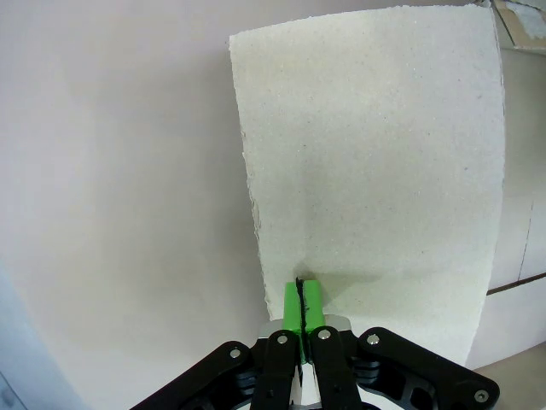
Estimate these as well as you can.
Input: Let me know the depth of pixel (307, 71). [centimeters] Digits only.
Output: 12.3
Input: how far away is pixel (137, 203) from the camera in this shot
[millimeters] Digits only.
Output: 239
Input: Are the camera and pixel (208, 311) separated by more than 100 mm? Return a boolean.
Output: true
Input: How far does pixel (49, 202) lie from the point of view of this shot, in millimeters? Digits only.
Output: 249
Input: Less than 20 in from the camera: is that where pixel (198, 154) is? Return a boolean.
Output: true
